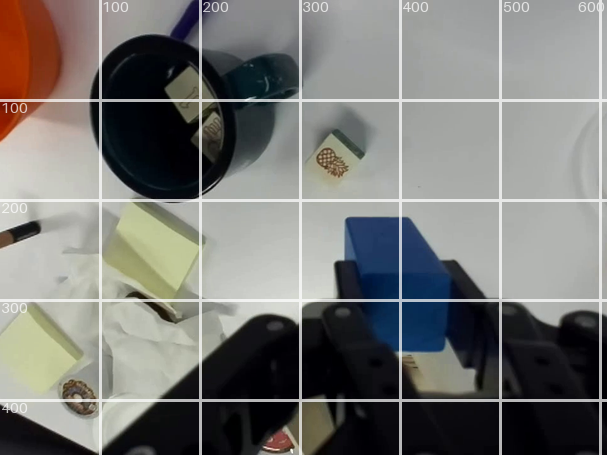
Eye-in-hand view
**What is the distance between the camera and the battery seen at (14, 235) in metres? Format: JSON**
{"result_m": 0.434}

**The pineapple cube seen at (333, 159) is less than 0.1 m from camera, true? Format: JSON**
{"result": false}

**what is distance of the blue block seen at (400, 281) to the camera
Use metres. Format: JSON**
{"result_m": 0.147}

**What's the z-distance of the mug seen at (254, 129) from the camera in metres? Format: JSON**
{"result_m": 0.339}

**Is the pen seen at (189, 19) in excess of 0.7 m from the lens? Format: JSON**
{"result": false}

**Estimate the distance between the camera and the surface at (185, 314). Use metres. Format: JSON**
{"result_m": 0.456}

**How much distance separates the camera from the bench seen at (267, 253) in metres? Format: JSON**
{"result_m": 0.418}

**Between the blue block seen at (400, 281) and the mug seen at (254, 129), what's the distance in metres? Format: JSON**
{"result_m": 0.222}

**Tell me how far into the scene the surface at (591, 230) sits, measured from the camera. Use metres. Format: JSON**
{"result_m": 0.340}

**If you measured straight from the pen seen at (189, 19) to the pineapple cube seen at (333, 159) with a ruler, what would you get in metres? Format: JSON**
{"result_m": 0.160}

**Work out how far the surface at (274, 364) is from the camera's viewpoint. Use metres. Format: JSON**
{"result_m": 0.111}

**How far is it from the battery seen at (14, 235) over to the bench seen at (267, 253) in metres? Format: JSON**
{"result_m": 0.236}

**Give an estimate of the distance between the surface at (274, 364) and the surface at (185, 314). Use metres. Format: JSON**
{"result_m": 0.366}

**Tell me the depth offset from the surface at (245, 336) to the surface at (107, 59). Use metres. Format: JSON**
{"result_m": 0.192}

